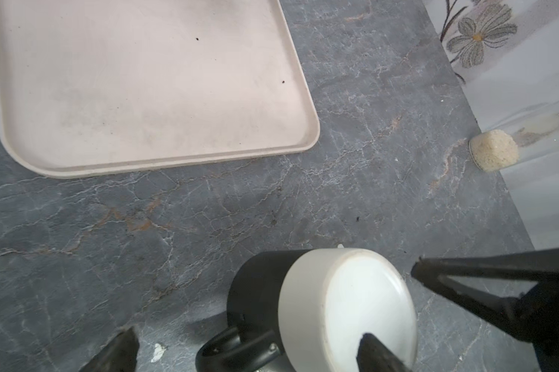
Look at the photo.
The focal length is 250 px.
If the camera had to face away from the beige tray at pixel x=146, y=74, which way would it rotate, left or right? Answer: right
Which way should the camera turn, left or right, for the beige tray at pixel x=146, y=74 to still be visible after whatever is at the centre of the current view has left the frame? Answer: left
